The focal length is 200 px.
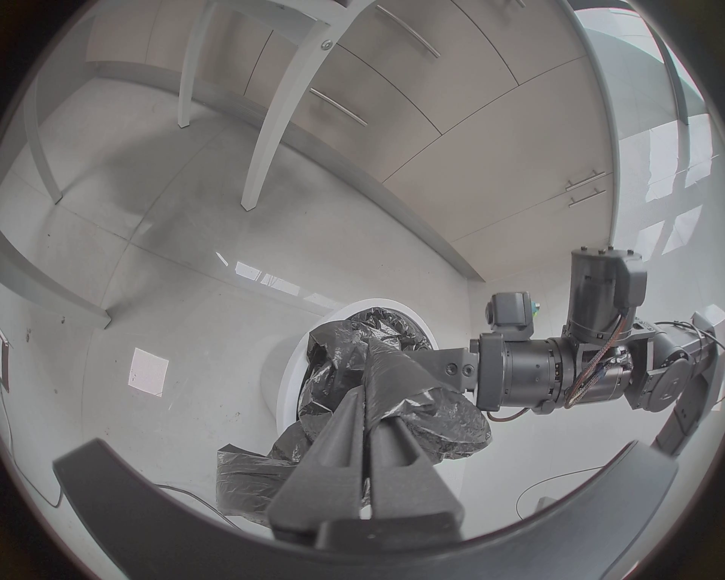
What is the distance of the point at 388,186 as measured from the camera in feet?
1.806

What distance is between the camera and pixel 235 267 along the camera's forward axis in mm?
344

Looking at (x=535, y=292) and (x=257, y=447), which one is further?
(x=535, y=292)

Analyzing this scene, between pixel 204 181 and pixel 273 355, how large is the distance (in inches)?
16.18

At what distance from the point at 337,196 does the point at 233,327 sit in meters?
0.467

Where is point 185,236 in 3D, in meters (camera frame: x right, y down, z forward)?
(-0.343, -0.105, 0.288)

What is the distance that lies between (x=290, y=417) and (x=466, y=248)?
83.8 centimetres

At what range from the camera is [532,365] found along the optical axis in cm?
10.7

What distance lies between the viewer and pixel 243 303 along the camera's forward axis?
1.119 ft

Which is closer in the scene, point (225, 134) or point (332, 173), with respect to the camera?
point (225, 134)

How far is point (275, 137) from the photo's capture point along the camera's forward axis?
0.234 m

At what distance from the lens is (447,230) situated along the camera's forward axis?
2.235ft

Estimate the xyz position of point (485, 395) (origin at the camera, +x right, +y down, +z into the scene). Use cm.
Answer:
(7.3, 6.3, 9.8)

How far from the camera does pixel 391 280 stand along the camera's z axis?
24.81 inches

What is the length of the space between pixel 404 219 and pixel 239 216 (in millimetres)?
581

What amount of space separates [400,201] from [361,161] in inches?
8.79

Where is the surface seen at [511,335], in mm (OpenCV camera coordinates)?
(118, 36, 131)

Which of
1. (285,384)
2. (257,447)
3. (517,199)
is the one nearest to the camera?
(285,384)

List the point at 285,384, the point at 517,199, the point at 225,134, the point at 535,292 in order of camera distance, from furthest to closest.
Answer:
the point at 535,292 > the point at 517,199 > the point at 225,134 > the point at 285,384

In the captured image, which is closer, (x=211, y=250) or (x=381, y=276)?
(x=211, y=250)

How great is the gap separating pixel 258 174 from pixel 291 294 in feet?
0.814

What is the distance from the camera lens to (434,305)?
76.5cm

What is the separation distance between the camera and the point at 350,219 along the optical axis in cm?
57.9
